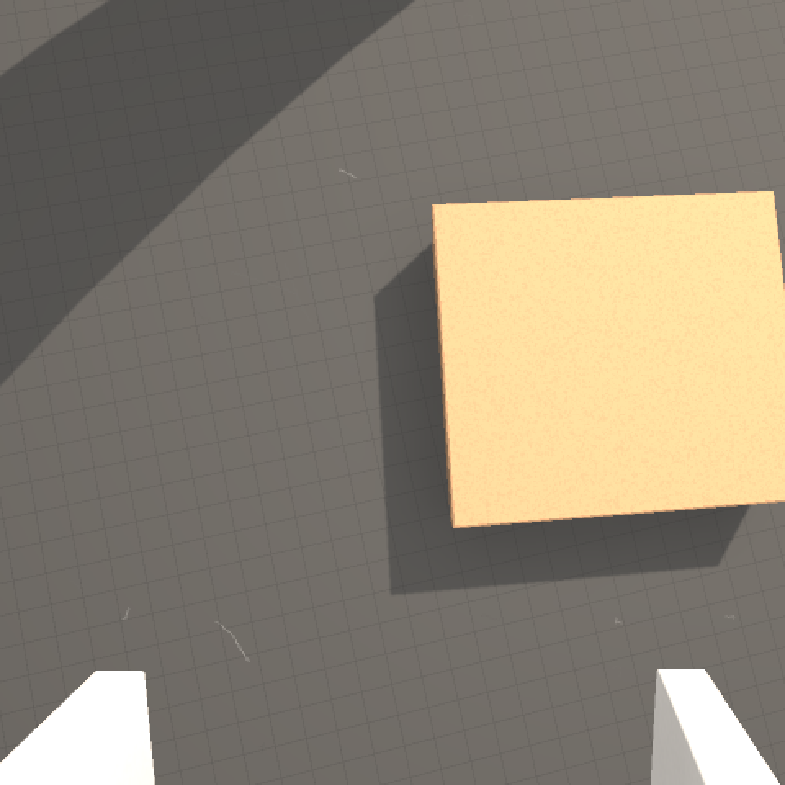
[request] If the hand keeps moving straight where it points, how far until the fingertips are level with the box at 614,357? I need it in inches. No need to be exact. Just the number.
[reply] 9
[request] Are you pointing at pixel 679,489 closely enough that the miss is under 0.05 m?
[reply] no
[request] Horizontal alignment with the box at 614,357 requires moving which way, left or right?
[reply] right
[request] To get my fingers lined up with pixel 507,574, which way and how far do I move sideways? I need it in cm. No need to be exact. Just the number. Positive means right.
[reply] 2
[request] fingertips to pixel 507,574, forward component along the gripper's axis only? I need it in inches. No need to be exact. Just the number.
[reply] 9
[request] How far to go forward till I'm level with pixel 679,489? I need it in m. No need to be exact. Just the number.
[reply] 0.20
